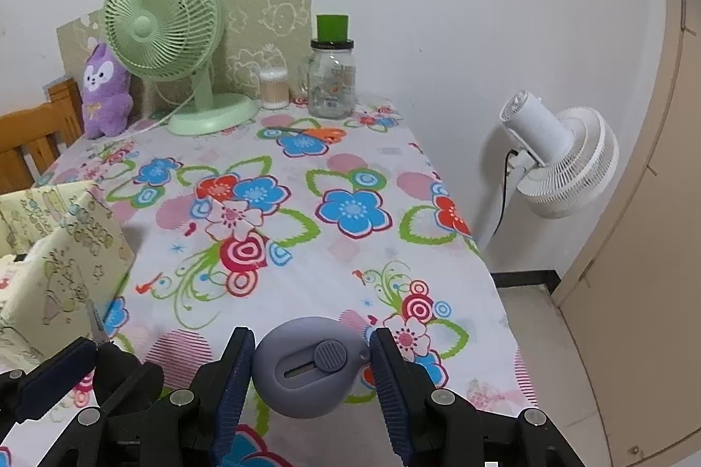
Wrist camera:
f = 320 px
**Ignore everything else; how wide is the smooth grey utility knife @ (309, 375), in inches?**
1.5in

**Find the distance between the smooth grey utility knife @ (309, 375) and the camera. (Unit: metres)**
0.110m

